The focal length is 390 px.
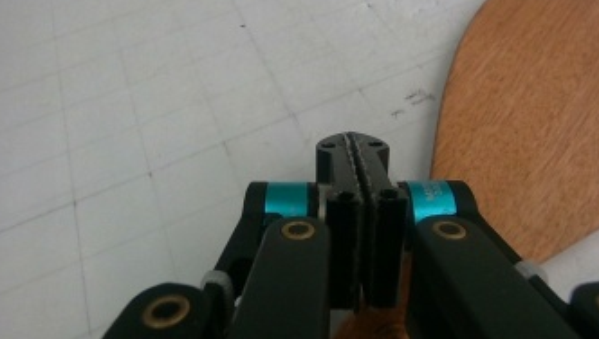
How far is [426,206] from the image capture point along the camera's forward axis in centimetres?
7.4

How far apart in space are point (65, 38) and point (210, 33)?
0.198 feet

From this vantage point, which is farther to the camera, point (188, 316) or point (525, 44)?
point (525, 44)

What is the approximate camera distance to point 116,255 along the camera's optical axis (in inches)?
4.34

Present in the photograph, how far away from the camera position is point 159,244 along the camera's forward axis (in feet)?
0.36

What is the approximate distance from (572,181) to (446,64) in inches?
2.15

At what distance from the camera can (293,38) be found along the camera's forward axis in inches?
5.64

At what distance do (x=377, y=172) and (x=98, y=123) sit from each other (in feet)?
0.33

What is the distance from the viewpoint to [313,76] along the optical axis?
0.439ft

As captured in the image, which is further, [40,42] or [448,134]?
[40,42]

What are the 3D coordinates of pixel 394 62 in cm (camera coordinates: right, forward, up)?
(3.3, 13.3, 3.7)

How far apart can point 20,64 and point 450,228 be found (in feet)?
0.55

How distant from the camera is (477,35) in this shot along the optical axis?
12.6 centimetres

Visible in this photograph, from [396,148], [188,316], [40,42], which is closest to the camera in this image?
[188,316]

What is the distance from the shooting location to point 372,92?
12.8 cm

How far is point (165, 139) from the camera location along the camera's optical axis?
12.8 cm

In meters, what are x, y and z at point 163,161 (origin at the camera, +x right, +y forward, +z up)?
(-0.042, 0.124, 0.003)
